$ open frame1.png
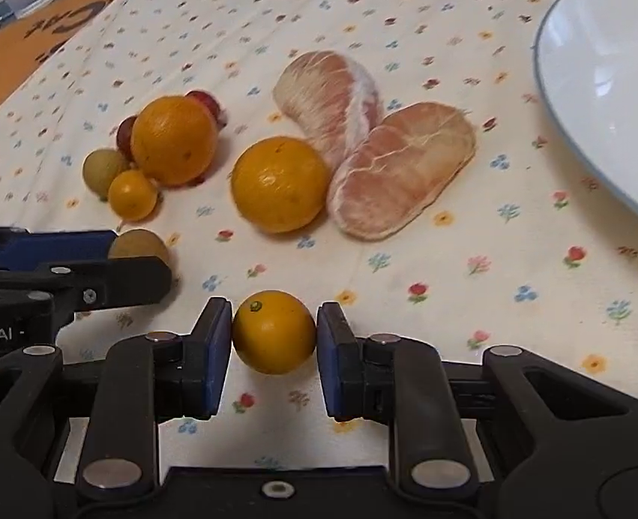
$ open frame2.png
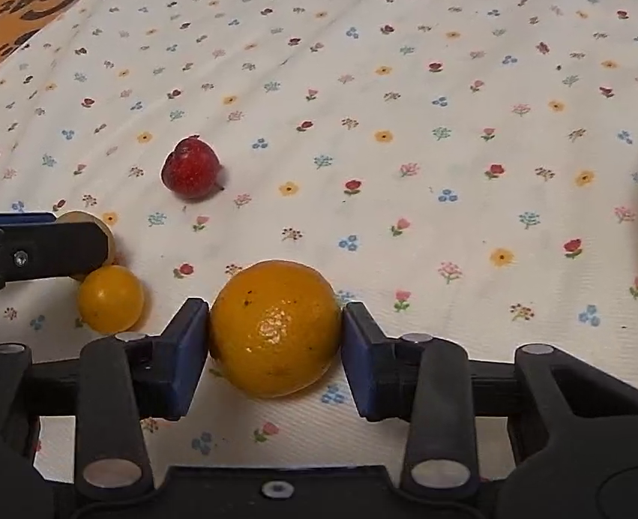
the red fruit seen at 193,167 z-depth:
21.9 centimetres
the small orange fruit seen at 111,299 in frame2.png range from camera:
18.7 centimetres
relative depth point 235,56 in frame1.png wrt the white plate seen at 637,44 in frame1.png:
12.4 centimetres
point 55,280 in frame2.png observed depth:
21.4 centimetres
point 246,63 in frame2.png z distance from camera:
28.9 centimetres
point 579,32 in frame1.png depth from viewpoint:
21.0 centimetres
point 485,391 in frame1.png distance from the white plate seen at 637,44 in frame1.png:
21.0 centimetres
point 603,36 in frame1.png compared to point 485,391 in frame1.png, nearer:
point 485,391 in frame1.png
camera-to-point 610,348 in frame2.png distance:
15.3 centimetres
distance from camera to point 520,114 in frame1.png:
22.5 centimetres
